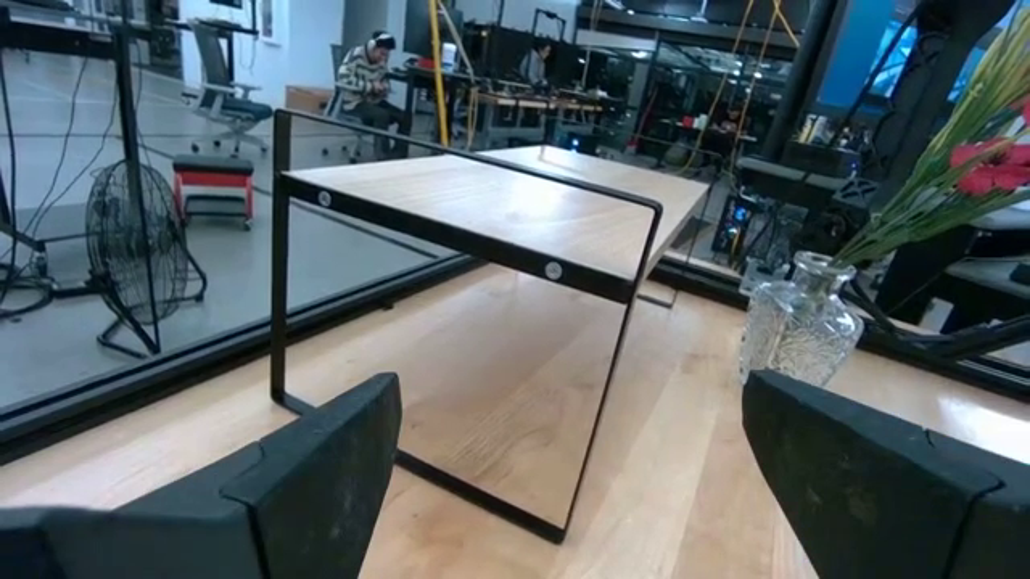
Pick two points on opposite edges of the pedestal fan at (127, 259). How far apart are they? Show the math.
True size ≈ 33.2 cm
Edge pixels: (91, 263), (188, 253)
Size in the image = √((188 − 91)² + (263 − 253)²) = 98 px
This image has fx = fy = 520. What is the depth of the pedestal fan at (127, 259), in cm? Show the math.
Distance from the camera = focal length × true size / size in the image = 520 × 33.2 / 98 = 176.2 cm
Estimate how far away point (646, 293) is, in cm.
63.8
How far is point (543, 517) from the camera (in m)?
0.287
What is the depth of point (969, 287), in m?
0.801
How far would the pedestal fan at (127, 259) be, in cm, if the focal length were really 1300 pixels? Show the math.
Distance from the camera = focal length × true size / size in the image = 1300 × 33.2 / 98 = 440.4 cm
